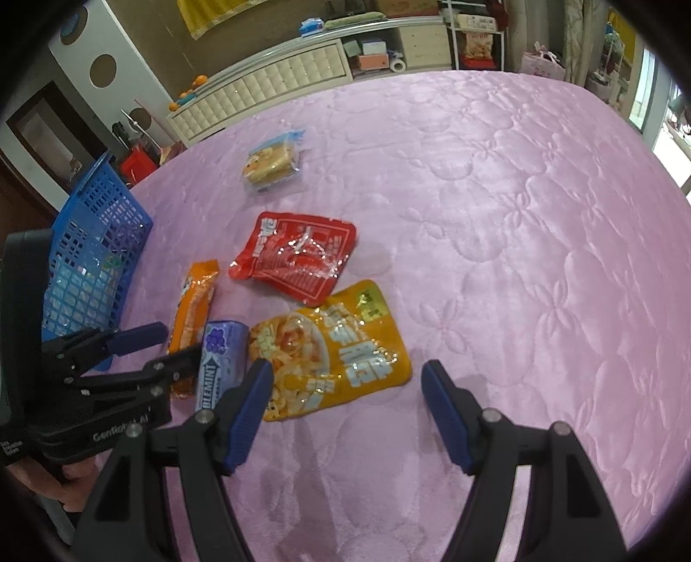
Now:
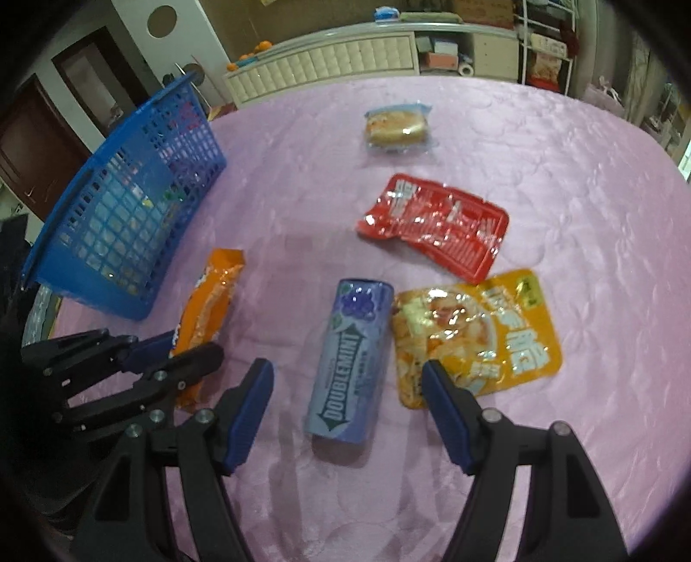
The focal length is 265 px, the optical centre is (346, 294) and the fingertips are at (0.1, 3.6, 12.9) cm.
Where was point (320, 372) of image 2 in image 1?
[197, 396]
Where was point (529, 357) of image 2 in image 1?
[367, 370]
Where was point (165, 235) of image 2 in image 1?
[111, 299]
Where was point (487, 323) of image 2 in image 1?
[319, 342]
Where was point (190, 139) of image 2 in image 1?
[119, 209]
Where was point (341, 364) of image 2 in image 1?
[206, 388]
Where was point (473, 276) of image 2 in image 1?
[314, 299]
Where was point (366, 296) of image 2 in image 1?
[219, 334]
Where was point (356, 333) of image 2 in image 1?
[213, 364]
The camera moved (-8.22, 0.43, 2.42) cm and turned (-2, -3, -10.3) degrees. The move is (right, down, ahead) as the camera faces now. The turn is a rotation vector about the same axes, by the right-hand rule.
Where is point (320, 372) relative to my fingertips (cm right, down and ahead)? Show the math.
Match in image 1: (197, 396)
Lens distortion: too large to triangulate
Estimated depth: about 12.0 cm
Right of the camera: about -1.2 cm
Down from the camera: about 3.7 cm
From the fingertips = (right, down, depth) - fingertips = (-1.2, 3.7, 12.0) - (0.1, 3.6, 12.9) = (-1.3, 0.1, -0.9) cm
Between the fingers? yes
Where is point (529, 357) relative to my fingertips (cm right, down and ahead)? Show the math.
Match in image 1: (367, 370)
Lens distortion: too large to triangulate
Estimated depth: about 11.0 cm
Right of the camera: about 9.4 cm
Down from the camera: about 3.3 cm
From the fingertips = (right, down, depth) - fingertips = (9.4, 3.3, 11.0) - (0.1, 3.6, 12.9) = (9.3, -0.3, -1.9) cm
Between the fingers? no
